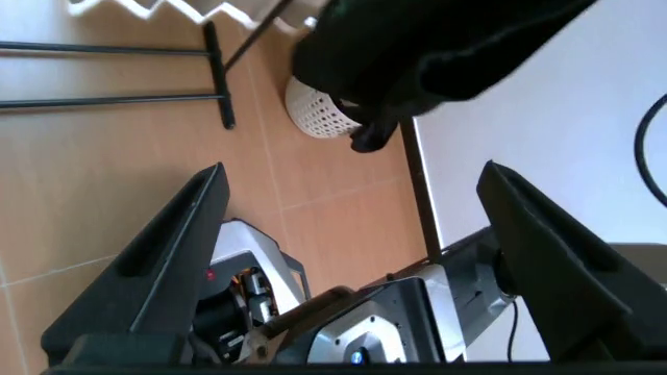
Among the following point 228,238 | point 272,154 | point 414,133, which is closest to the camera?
point 228,238

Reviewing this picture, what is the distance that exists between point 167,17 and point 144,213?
693 millimetres

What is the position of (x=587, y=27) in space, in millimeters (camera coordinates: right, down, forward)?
(898, -555, 1176)

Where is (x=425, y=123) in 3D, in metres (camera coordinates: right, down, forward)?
(0.500, -0.331, 1.768)

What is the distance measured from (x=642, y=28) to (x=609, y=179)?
497 mm

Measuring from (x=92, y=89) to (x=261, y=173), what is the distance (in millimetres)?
605

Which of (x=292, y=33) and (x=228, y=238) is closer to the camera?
(x=228, y=238)

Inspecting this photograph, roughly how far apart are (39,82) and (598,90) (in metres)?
1.79

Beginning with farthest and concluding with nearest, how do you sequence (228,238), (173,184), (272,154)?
(272,154)
(173,184)
(228,238)

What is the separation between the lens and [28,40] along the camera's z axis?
0.96 m

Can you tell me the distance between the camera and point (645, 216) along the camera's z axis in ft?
3.81

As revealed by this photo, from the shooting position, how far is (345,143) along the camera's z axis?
162.7 centimetres

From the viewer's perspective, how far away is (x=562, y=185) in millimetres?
1338

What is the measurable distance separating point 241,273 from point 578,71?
1.38 metres

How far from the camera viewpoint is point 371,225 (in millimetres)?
1666

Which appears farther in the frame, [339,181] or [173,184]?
[339,181]

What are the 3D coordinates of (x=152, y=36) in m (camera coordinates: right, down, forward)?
(-0.605, -0.515, 1.161)

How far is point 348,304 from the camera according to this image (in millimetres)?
443

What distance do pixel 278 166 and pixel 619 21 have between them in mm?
1279

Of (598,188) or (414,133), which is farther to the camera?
(414,133)

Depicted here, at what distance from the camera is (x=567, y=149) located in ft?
4.26

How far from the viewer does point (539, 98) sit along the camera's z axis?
4.384ft

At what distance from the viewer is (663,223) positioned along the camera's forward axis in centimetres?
113.0
